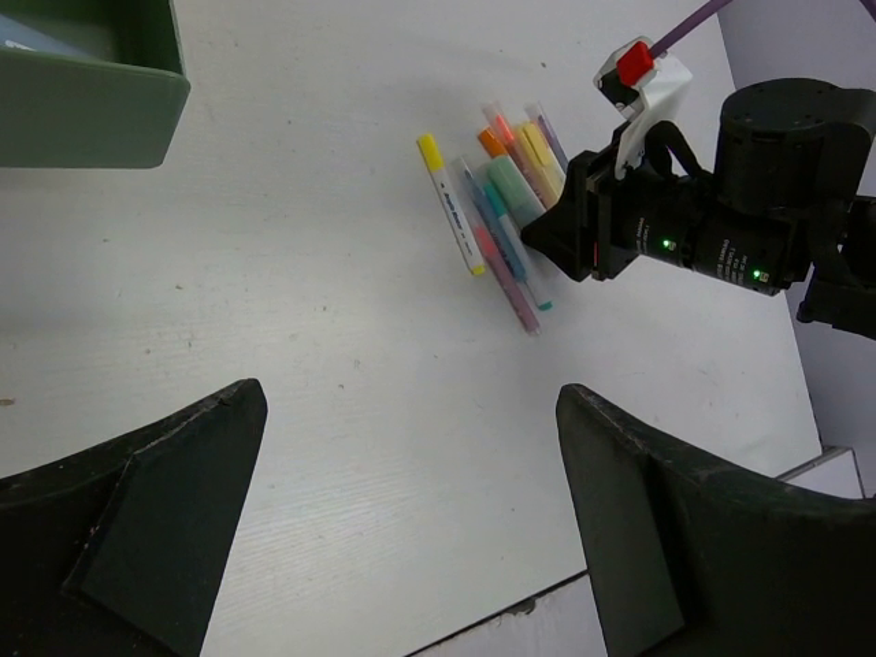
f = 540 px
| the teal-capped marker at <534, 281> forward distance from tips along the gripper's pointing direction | 25.7 cm |
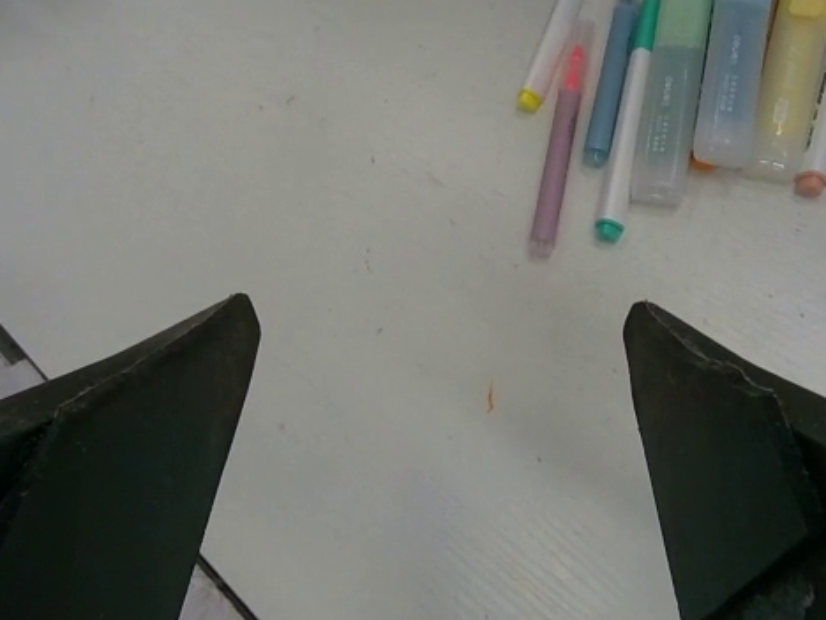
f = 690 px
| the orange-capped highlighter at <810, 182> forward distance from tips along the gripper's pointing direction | 12.1 cm |
